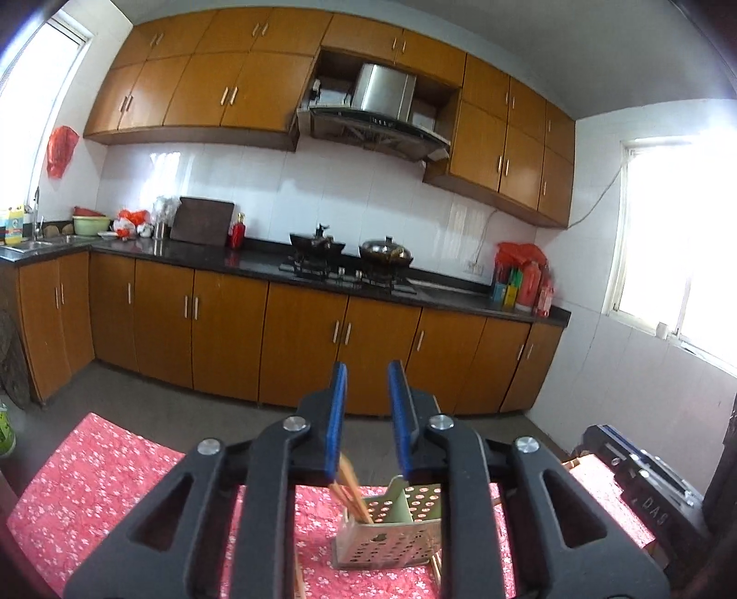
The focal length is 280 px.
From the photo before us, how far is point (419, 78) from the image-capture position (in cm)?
134.3

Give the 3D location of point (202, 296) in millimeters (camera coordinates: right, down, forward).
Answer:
(-778, -22, 1182)

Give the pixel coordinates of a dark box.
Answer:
[645,479]

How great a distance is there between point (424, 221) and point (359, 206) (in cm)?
46.3

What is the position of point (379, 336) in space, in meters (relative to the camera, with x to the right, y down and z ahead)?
(0.059, 0.176, 1.403)

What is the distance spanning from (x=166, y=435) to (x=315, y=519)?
1.121m

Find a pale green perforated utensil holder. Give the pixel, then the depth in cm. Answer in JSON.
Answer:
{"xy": [392, 530], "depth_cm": 20.0}

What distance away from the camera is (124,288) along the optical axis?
107.6 centimetres

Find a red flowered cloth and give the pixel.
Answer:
[106, 489]

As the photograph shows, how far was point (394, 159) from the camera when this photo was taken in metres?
1.746

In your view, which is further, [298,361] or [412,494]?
[298,361]

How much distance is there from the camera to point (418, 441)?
0.073 m

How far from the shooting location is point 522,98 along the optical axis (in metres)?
1.405

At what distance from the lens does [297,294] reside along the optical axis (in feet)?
4.182

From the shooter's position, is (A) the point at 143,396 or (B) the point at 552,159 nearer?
(A) the point at 143,396

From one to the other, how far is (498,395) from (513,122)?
72.73 inches

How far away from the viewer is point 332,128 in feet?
4.597

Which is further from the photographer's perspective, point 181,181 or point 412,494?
point 181,181

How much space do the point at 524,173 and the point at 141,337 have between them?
252.6 cm

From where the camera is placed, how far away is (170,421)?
1.046 meters
